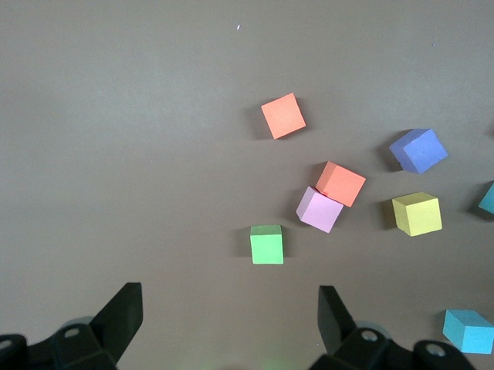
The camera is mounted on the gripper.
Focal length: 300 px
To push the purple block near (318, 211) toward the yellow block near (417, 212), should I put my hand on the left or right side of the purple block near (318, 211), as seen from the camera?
Left
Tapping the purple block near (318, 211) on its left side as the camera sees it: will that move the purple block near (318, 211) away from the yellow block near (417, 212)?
No
